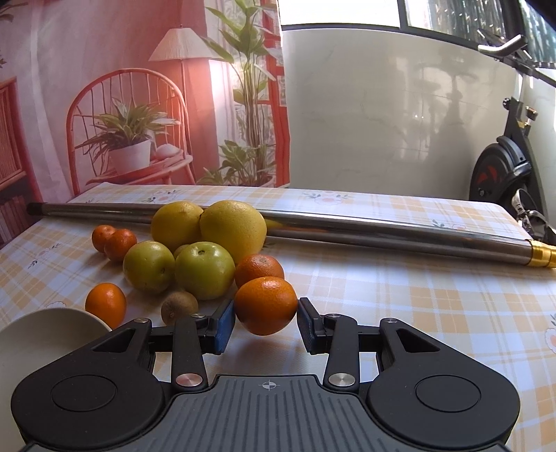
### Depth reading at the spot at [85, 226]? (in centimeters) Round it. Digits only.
35

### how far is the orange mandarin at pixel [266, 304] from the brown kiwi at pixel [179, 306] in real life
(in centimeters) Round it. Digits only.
8

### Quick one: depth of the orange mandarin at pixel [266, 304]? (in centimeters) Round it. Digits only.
13

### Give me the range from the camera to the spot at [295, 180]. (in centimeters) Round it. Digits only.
135

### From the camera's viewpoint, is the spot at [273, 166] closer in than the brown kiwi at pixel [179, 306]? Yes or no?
no

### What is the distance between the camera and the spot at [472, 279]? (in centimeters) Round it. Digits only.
19

